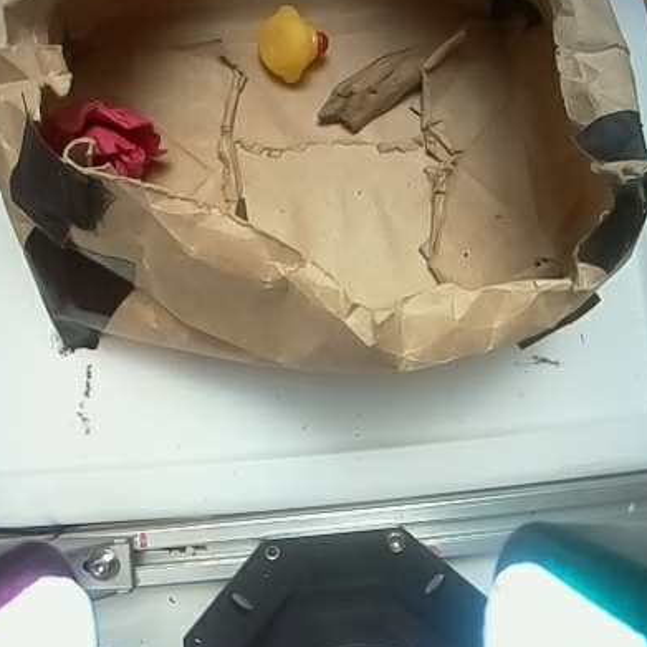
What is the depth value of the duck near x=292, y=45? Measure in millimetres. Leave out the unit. 271
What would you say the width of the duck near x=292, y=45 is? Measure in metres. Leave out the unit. 0.034
